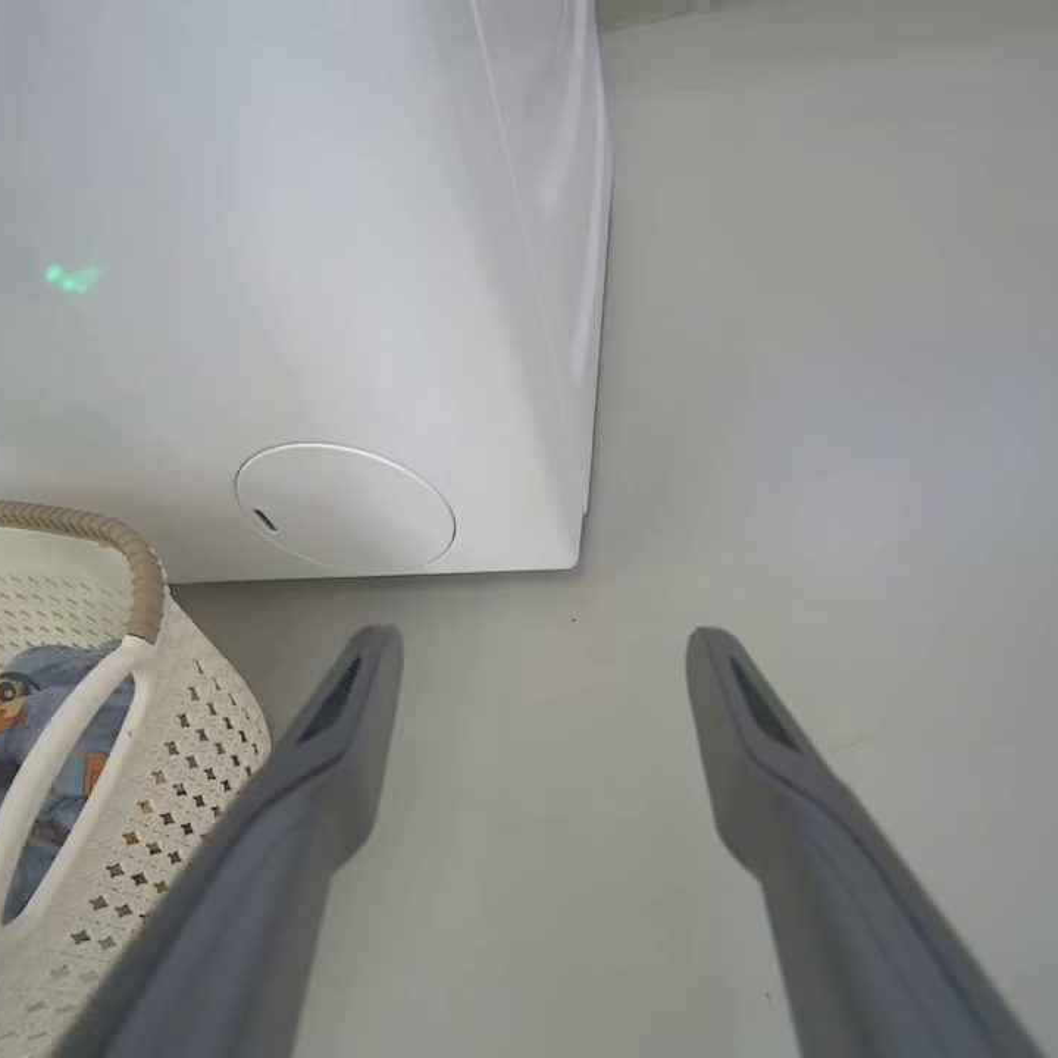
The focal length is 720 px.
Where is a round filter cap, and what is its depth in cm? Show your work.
Position in the image: (347, 506)
Edges: (236, 473), (451, 544)
Apparent size = √((451 - 236)² + (544 - 473)²) = 226 px
True size ≈ 10.6 cm
Distance from the camera = focal length · true size / apparent size = 720 · 10.6 / 226 = 33.8 cm
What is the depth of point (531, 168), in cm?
27.2
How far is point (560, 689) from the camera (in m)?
0.35
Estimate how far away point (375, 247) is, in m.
0.22
